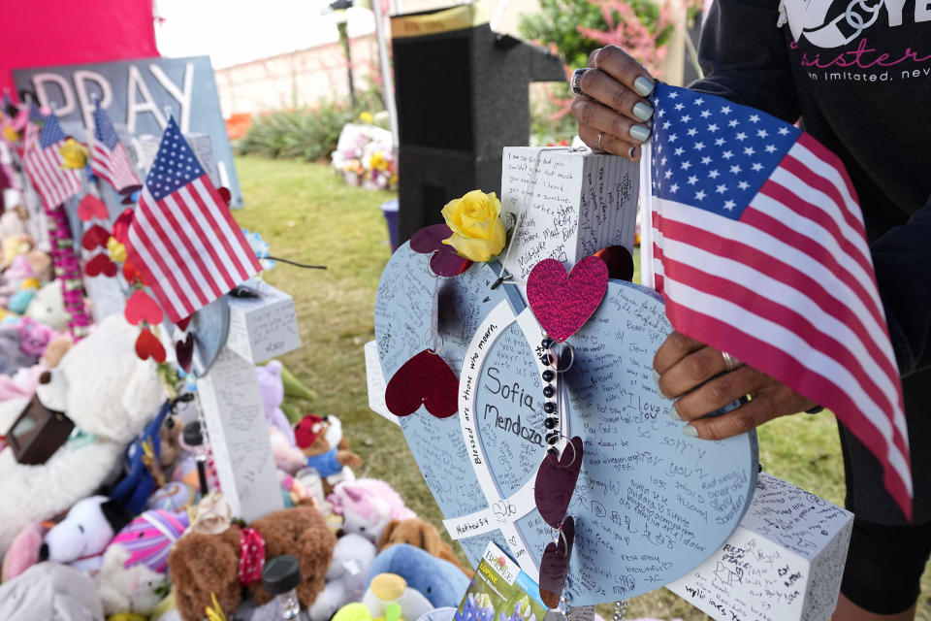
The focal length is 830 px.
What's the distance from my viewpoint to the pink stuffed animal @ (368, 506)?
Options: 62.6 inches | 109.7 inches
62.6 inches
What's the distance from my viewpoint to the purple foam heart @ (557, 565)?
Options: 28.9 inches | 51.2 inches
28.9 inches
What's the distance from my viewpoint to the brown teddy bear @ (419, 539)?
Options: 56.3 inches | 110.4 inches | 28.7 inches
56.3 inches
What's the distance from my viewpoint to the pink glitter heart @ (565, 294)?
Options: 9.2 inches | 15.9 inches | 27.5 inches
27.5 inches
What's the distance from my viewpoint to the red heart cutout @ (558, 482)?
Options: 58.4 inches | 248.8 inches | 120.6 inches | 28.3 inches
28.3 inches
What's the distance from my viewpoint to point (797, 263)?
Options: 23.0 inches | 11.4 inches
23.0 inches
